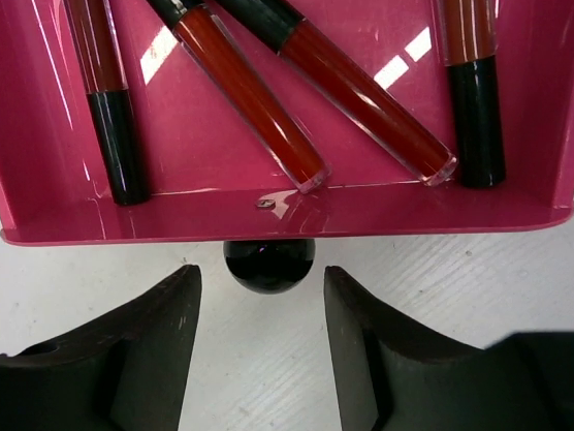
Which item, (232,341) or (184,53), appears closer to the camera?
(184,53)

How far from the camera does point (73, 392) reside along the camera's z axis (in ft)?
0.18

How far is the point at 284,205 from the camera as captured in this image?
0.12 metres

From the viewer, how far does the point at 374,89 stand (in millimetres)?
121

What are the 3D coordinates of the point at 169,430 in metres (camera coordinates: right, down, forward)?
(-0.030, 0.056, 0.101)

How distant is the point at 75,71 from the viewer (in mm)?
133

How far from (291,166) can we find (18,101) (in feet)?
0.29

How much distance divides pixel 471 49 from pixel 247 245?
0.280 feet

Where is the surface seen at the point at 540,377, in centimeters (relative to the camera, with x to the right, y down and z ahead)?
(2.0, 1.3, 3.2)

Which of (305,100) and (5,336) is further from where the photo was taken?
(5,336)

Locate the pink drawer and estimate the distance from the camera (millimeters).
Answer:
[284, 219], 115 millimeters

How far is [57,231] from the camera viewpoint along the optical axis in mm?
124

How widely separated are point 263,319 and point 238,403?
5.9 centimetres

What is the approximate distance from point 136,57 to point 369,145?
0.08 metres

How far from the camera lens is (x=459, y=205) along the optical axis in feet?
0.38

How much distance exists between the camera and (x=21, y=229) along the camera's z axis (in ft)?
0.41

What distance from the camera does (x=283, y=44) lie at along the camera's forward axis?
118mm

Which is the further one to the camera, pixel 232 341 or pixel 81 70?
pixel 232 341
